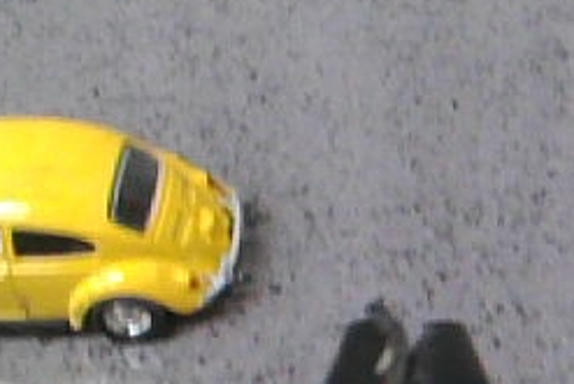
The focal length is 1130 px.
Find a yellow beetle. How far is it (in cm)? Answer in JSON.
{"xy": [54, 219], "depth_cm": 26.6}
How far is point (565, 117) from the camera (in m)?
0.34
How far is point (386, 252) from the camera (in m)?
0.30
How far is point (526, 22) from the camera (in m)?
0.38
